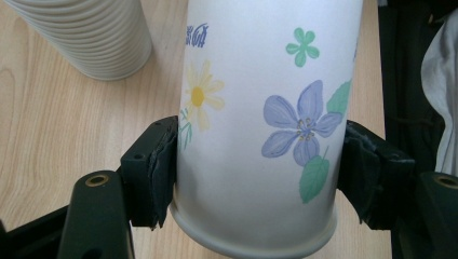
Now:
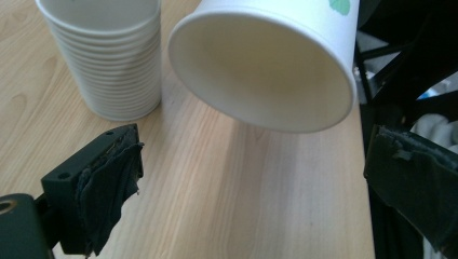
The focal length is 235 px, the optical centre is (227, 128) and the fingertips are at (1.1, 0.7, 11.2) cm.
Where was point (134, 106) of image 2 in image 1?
[126, 61]
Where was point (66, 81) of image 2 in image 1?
[45, 44]
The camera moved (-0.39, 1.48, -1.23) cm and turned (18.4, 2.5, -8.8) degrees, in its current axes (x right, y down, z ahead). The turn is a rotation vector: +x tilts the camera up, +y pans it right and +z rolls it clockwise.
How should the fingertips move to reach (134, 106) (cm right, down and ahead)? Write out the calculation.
Same point in image 1: (126, 61)
Lens distortion: small
Without the rotation = (126, 61) rotated by (-18.4, -2.5, 8.8) degrees = (124, 123)
Shift in y = 123 - 106 = 17 px
Pixels from centre = 123 - 128 = -5 px
Depth = (focal length · move down - pixels from centre · move ahead) / shift = (235 · 1.48 - (-5) · (-1.23)) / 17 = (347.8 - 6.15) / 17 = 341.65 / 17 = 20.1 cm
Right of the camera = (x - centre x) · depth / focal length = (134 - 227) · 20.1 / 235 = -8.0 cm
Down from the camera = (y - centre y) · depth / focal length = (106 - 128) · 20.1 / 235 = -1.9 cm
From the fingertips = (right, down, depth) - fingertips = (-8.0, -1.9, 20.1) - (1.1, 0.7, 11.2) = (-9.1, -2.6, 8.9) cm
Between the fingers? no
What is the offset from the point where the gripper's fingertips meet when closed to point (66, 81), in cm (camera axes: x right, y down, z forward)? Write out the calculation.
Same point in image 1: (45, 44)
Lens distortion: small
Without the rotation = (45, 44) rotated by (-18.4, -2.5, 8.8) degrees = (52, 95)
Shift in x = 52 - 66 = -14 px
Pixels from centre = 52 - 227 = -175 px
Depth = (focal length · move right - pixels from centre · move ahead) / shift = (235 · (-0.39) - (-175) · (-1.23)) / (-14) = (-91.65 - 215.25) / (-14) = -306.9 / (-14) = 21.9 cm
Right of the camera ≈ -15.2 cm
Down from the camera ≈ -4.5 cm
From the fingertips = (right, down, depth) - fingertips = (-15.2, -4.5, 21.9) - (1.1, 0.7, 11.2) = (-16.3, -5.2, 10.7) cm
Between the fingers? no
